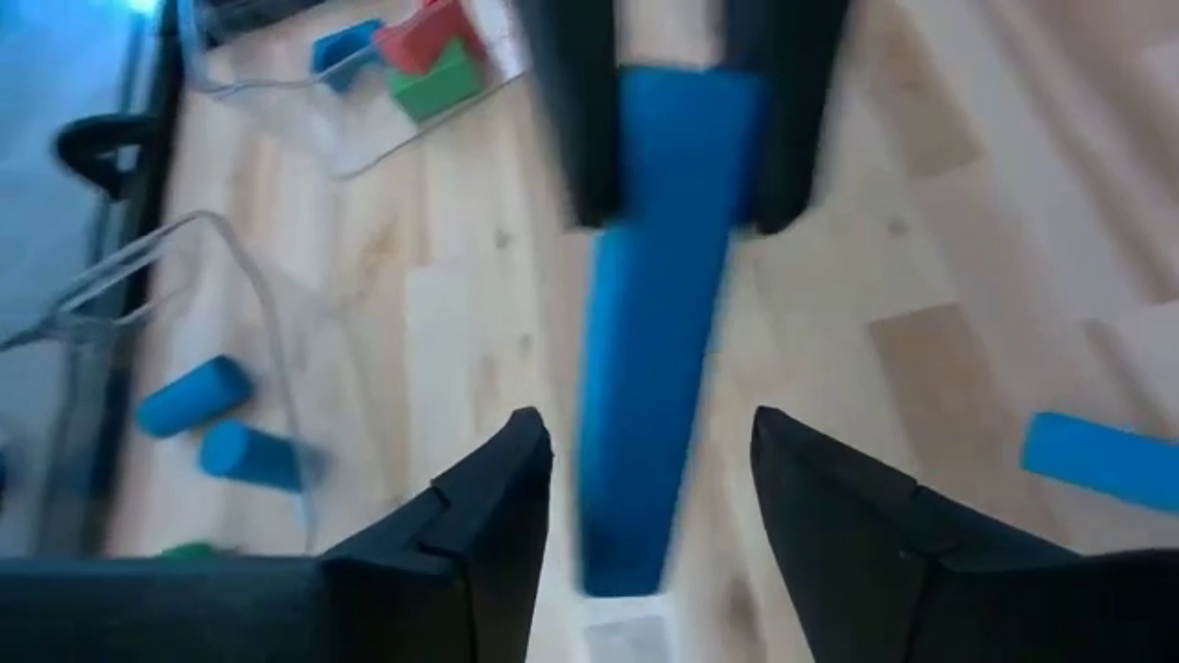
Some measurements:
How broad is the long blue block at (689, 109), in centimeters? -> It measures about 1.5 centimeters.
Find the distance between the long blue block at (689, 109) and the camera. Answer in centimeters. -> Close to 6.4 centimeters.
